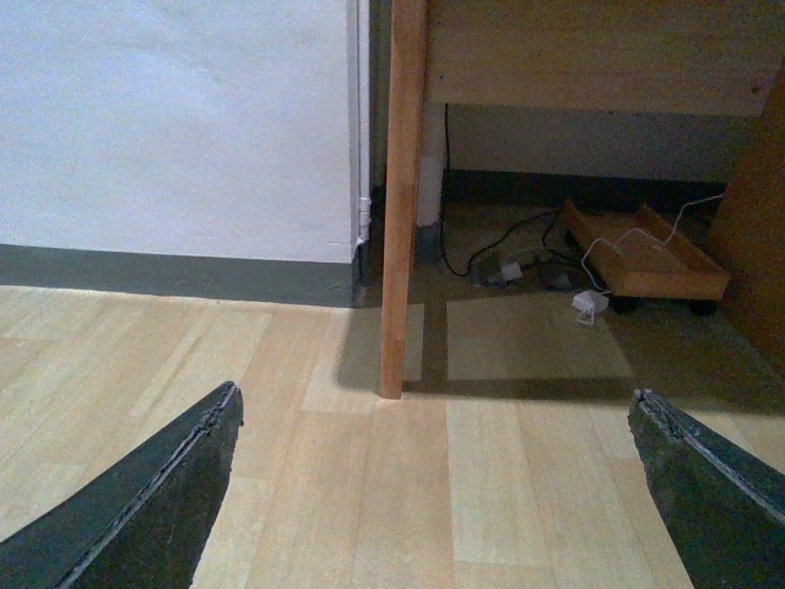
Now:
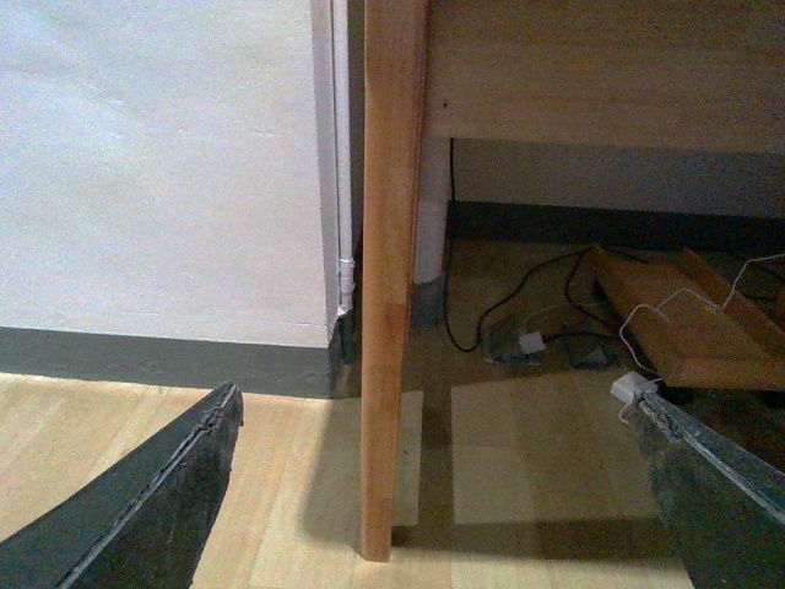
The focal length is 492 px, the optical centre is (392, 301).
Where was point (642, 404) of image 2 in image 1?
on the gripper
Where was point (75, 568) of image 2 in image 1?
on the gripper
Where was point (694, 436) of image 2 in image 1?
on the gripper
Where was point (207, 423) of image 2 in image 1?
on the gripper
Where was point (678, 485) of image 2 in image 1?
on the gripper
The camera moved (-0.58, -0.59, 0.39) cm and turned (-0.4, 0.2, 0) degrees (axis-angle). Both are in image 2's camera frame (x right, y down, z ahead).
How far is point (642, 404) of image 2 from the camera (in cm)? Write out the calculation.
Same point in image 1: it moves with the camera, so can't triangulate
Estimated depth ≈ 9.9 cm
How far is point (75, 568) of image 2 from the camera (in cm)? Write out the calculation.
Same point in image 1: it moves with the camera, so can't triangulate
Estimated depth ≈ 5.8 cm
